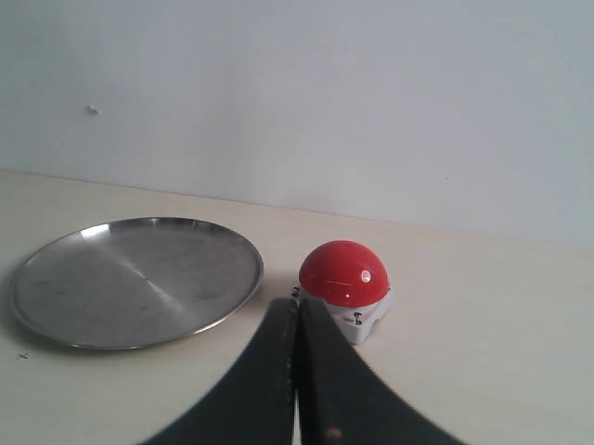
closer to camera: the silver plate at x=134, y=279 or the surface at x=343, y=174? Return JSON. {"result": "silver plate at x=134, y=279"}
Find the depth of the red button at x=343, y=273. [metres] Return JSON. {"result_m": 0.433}
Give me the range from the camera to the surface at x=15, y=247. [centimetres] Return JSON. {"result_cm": 56.7}
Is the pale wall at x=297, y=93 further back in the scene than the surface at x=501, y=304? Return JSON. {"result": true}
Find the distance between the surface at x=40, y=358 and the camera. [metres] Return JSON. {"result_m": 0.400}
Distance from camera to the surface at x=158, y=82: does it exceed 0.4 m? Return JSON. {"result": true}
